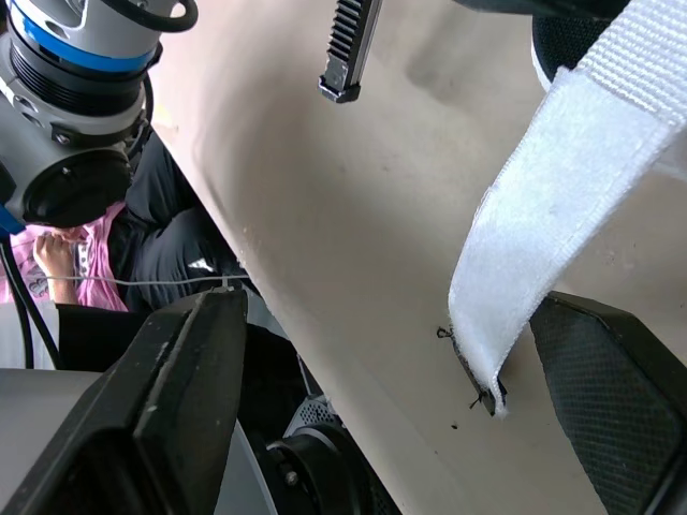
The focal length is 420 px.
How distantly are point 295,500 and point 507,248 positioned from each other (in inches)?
7.82

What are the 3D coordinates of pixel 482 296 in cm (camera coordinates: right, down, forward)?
(3.0, 0.8, 8.9)

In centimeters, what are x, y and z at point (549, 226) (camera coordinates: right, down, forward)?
(3.7, -0.6, 7.5)

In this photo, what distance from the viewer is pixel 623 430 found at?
6.5 centimetres

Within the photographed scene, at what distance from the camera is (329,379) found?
0.176m

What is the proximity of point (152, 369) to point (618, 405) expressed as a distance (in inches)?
2.89

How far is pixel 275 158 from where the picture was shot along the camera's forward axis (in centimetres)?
22.2

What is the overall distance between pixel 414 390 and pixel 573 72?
0.101m

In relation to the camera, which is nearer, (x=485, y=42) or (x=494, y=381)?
(x=494, y=381)

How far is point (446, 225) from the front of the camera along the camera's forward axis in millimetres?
134

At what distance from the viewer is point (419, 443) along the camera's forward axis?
13.4 cm

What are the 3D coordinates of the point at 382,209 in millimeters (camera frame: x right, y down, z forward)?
(15, -18, 157)

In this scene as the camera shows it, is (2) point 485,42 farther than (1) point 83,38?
No

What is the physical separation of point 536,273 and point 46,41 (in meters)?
0.216

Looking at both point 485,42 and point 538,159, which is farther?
point 485,42

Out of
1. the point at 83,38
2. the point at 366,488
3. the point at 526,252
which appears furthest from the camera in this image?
the point at 366,488

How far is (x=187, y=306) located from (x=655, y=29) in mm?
88

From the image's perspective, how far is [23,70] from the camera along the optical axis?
189 millimetres

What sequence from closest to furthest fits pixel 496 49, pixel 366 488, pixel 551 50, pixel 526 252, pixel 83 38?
pixel 526 252 → pixel 551 50 → pixel 496 49 → pixel 83 38 → pixel 366 488

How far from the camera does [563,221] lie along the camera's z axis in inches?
2.87

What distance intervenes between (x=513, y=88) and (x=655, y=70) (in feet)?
0.205

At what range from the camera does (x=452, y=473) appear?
0.396 feet

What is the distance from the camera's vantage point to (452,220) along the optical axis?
0.132 m
